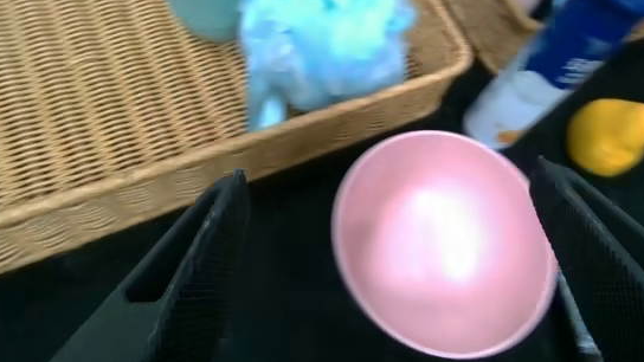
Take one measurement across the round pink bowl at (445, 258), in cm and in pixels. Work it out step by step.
Physical size ≈ 14.6 cm
Edges: (400, 135), (480, 357)
Size in the image = √((480 - 400)² + (357 - 135)²) = 236 px
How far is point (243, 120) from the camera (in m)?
0.32
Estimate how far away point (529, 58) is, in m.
0.27
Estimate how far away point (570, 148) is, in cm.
37.4
